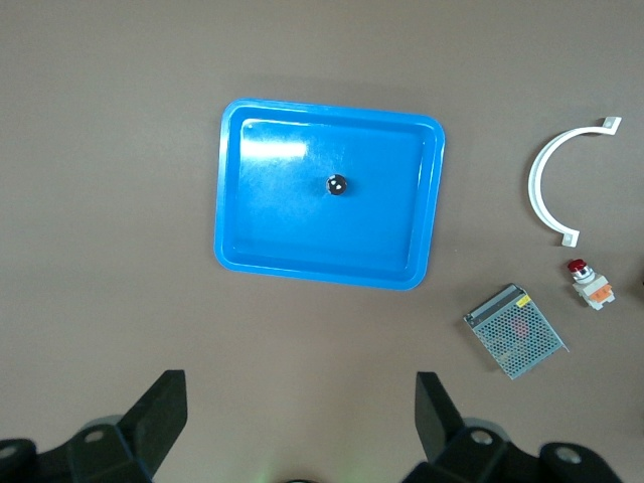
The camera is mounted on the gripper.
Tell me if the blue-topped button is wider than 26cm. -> Yes.
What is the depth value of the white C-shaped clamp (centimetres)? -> 56.1
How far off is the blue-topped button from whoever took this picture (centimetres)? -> 61.9
